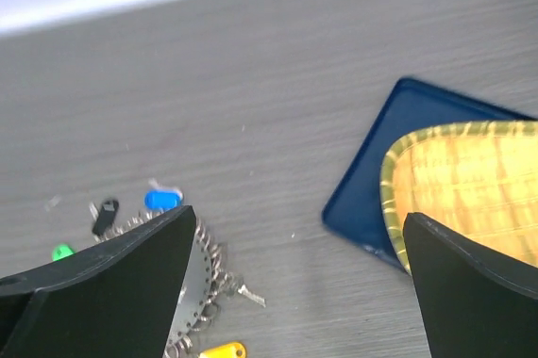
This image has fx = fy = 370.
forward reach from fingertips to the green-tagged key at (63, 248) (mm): 124
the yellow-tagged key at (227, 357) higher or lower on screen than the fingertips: lower
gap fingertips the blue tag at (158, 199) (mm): 322
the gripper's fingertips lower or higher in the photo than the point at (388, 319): higher
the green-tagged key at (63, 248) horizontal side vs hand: left
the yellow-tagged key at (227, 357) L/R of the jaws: left
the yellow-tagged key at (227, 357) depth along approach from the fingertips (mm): 9
